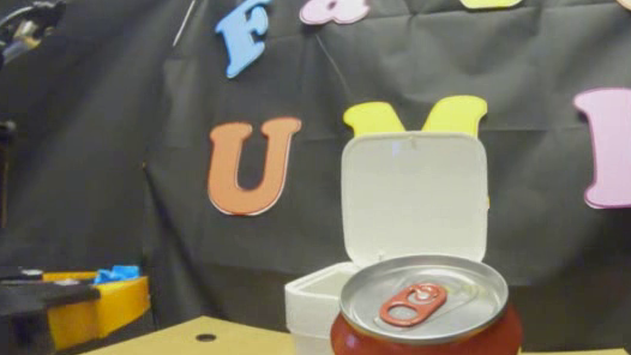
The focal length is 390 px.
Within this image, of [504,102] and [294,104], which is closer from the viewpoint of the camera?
[504,102]

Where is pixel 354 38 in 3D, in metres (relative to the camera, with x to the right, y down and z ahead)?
(0.086, -0.443, 1.014)

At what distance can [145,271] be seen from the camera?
3.879 ft

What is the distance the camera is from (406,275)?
0.392 feet

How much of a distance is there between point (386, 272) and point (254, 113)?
3.456 ft

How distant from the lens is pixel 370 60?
3.178 feet

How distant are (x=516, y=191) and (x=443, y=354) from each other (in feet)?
2.476

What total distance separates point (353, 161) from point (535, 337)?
608 mm

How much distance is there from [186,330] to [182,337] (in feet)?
0.200

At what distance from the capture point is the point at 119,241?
112.3 cm

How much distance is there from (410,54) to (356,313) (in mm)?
938

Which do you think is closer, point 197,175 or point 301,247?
point 301,247

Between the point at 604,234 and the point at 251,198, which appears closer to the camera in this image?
the point at 604,234

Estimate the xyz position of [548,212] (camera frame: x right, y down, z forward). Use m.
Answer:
(0.478, 0.078, 0.677)

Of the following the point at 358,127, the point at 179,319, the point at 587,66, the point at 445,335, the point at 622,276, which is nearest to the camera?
the point at 445,335

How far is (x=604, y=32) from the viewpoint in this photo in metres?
0.661

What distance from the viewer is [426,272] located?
0.118 meters

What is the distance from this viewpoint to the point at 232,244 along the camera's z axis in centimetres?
105.9

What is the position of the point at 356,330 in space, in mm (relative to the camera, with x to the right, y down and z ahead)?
(10, 49, 101)

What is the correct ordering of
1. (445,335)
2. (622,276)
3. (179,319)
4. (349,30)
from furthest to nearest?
(179,319) > (349,30) > (622,276) > (445,335)

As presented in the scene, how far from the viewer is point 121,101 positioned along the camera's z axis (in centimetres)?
118.1

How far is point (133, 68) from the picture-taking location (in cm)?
122.0

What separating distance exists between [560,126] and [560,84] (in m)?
0.122
